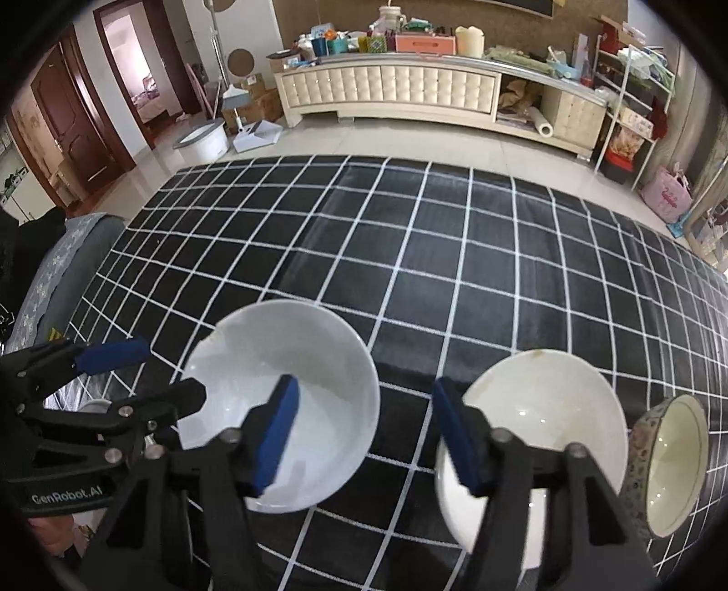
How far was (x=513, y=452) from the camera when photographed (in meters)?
0.066

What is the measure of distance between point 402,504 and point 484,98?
1421 mm

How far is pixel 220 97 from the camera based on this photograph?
4.094ft

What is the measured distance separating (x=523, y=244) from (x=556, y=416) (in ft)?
0.499

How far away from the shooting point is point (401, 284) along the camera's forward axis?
20.5cm

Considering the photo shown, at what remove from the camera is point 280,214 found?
262 millimetres

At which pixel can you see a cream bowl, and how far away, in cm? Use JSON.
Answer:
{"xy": [542, 409], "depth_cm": 12.4}

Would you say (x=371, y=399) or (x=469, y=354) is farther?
(x=469, y=354)

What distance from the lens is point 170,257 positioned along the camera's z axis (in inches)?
10.12

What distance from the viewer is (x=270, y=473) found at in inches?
2.75

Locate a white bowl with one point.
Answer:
(334, 386)

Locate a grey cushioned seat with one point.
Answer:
[59,273]

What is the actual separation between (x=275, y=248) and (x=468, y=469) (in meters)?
0.227

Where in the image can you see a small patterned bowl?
(674, 459)

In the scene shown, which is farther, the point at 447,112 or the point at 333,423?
the point at 447,112

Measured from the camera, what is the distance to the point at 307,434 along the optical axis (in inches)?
5.84

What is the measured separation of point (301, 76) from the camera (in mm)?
992

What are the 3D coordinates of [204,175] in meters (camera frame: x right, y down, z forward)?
(-0.245, -0.204, 0.342)

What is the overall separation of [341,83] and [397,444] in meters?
1.451

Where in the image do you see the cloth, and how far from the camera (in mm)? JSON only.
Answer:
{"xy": [455, 255], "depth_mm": 214}

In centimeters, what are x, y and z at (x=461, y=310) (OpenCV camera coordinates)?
(6.9, 0.1, 18.9)

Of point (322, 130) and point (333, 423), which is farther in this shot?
point (322, 130)
